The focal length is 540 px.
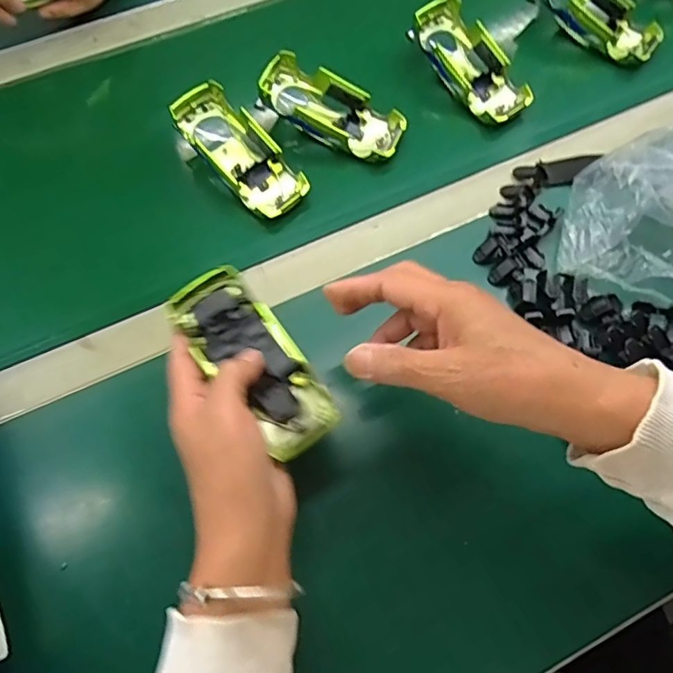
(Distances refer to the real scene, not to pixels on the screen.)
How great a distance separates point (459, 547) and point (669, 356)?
0.198 metres

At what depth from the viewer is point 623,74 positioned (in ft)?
1.767

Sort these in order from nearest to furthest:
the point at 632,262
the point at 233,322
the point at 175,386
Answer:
the point at 175,386, the point at 233,322, the point at 632,262

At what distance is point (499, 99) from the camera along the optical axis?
1.703 ft

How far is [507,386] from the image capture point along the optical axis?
25.9 centimetres

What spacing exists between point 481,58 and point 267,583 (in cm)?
49.9

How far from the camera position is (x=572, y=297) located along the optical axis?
410 millimetres

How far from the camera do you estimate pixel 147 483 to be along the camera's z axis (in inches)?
14.87

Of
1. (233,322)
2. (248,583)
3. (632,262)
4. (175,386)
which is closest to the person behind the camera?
(248,583)

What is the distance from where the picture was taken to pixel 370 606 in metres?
0.355

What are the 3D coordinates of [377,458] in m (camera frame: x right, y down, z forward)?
(0.029, 0.088, 0.386)

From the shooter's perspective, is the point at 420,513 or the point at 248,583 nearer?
the point at 248,583

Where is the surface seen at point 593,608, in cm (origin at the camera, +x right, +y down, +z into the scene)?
(16.0, 16.9, 33.3)

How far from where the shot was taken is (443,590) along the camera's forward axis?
35.9 centimetres

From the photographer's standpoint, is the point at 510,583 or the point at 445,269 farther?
the point at 445,269

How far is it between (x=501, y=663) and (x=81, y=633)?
26.4cm

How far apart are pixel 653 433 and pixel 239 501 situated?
0.202 m

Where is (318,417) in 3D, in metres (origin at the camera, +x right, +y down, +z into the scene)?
(-0.012, 0.051, 0.336)

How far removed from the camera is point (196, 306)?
1.197 ft

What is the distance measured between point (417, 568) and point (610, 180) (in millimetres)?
328

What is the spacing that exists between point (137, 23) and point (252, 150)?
219 millimetres

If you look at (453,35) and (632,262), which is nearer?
(632,262)

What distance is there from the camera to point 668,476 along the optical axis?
256 mm
